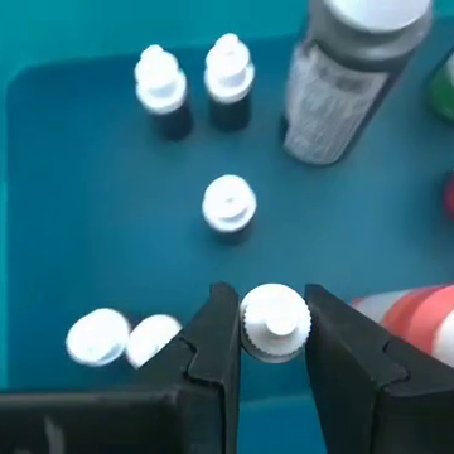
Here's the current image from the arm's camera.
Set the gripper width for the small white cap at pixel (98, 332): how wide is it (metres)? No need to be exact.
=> 0.02 metres
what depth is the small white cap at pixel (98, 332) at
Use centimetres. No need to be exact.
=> 12 centimetres
